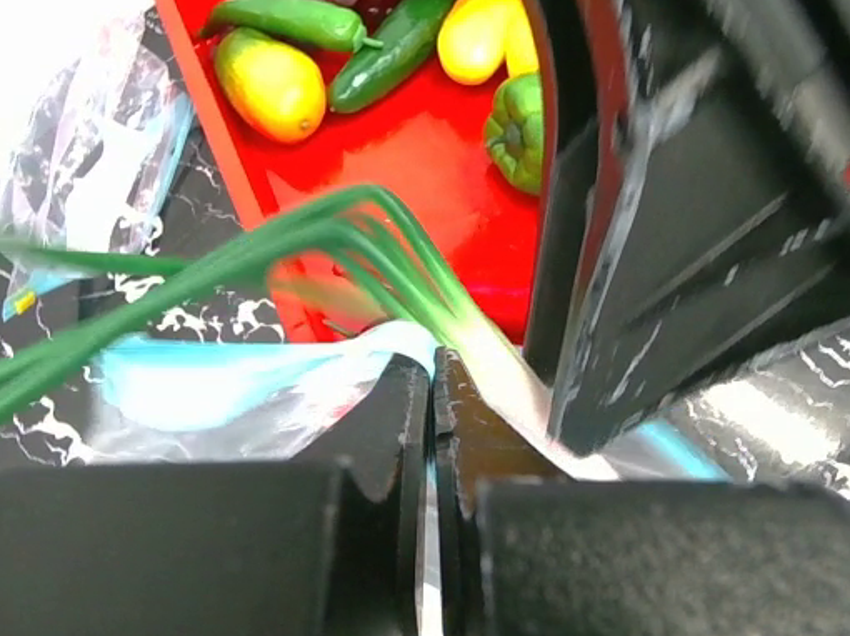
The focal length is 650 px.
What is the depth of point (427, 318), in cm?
18.0
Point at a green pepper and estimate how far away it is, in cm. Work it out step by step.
Position in the image: (515, 124)
Endpoints: (510, 184), (518, 77)
Size in pixels = √((518 - 510)² + (184 - 77)²) = 107 px
Real size ≈ 6.8 cm
Depth = focal length · real size / size in pixels = 650 · 6.8 / 107 = 41.3 cm
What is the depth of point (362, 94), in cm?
47.6
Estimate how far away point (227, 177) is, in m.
0.387
